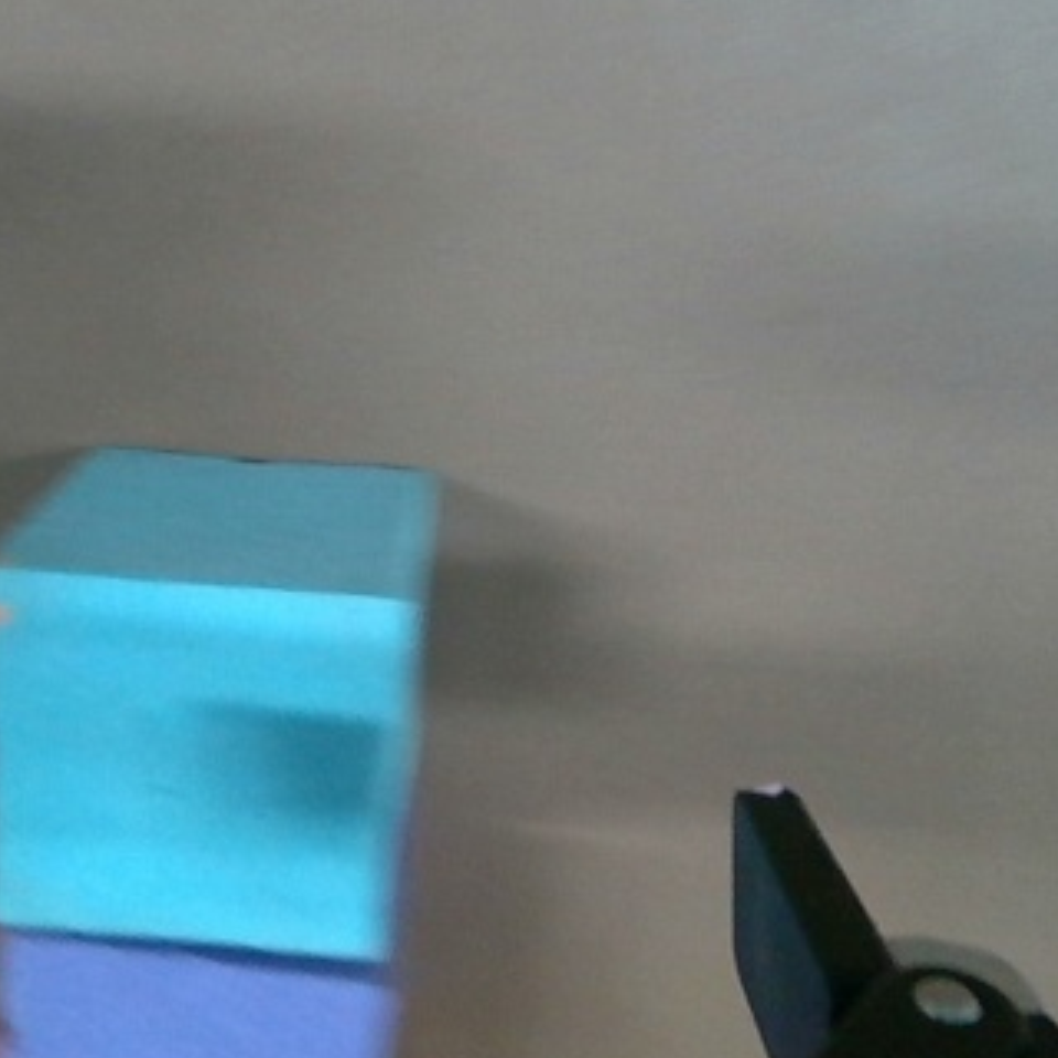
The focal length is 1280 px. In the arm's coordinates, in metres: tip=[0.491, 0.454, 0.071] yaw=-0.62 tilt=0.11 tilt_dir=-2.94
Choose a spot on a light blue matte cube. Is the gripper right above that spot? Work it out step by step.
Light blue matte cube: at (196, 639)
Where the gripper would land: (375, 745)
Offset right in the picture: about -0.025 m
Offset up in the picture: about 0.016 m
Picture right, in the arm's axes = (cos(yaw), sin(yaw)) = (cos(-0.62), sin(-0.62)) = (0.814, -0.581)
Picture up, in the arm's axes = (-sin(yaw), cos(yaw)) = (0.581, 0.814)
Move = offset right * picture right + offset up * picture up = -0.025 * (0.814, -0.581) + 0.016 * (0.581, 0.814) = (-0.011, 0.028) m
Target = tip + move = (0.491, 0.454) + (-0.011, 0.028) = (0.480, 0.482) m
Distance to move = sqrt((-0.011)^2 + 0.028^2) = 0.030 m
Lined up (within 0.02 m)? 0.030 >= 0.02, so no
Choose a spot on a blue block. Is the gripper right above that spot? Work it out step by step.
Blue block: at (130, 1036)
Where the gripper would land: (375, 745)
Offset right in the picture: about -0.039 m
Offset up in the picture: about -0.050 m
Picture right, in the arm's axes = (cos(yaw), sin(yaw)) = (cos(-0.62), sin(-0.62)) = (0.814, -0.581)
Picture up, in the arm's axes = (-sin(yaw), cos(yaw)) = (0.581, 0.814)
Move = offset right * picture right + offset up * picture up = -0.039 * (0.814, -0.581) + (-0.050) * (0.581, 0.814) = (-0.061, -0.018) m
Target = tip + move = (0.491, 0.454) + (-0.061, -0.018) = (0.430, 0.436) m
Distance to move = sqrt((-0.061)^2 + (-0.018)^2) = 0.064 m
Lined up (within 0.02 m)? 0.064 >= 0.02, so no
